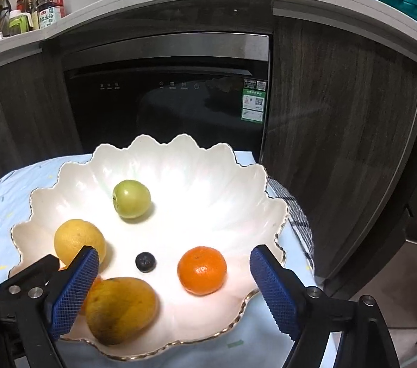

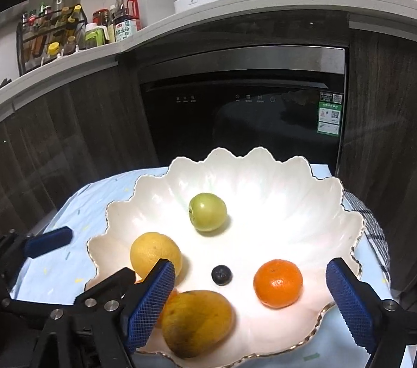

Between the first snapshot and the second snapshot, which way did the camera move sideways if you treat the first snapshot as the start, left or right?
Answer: Left.
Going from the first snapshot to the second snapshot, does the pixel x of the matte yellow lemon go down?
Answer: No.
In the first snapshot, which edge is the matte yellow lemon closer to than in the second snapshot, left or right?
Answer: Left.
